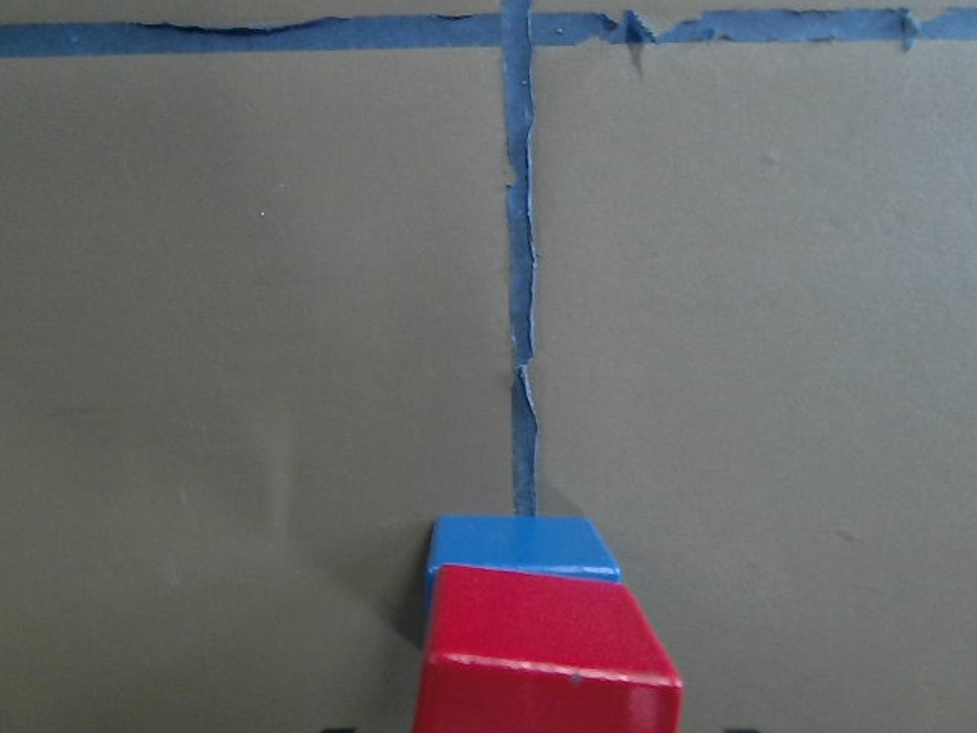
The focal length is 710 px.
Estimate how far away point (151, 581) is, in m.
0.23
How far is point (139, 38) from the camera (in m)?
0.22
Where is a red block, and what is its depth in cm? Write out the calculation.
Pixel: (530, 652)
Endpoints: (426, 649), (663, 649)
Size in pixels = 663 - 426 = 237 px
Actual size ≈ 5.0 cm
Depth = focal length * actual size / size in pixels = 710 * 5.0 / 237 = 15.0 cm
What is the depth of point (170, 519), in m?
0.23
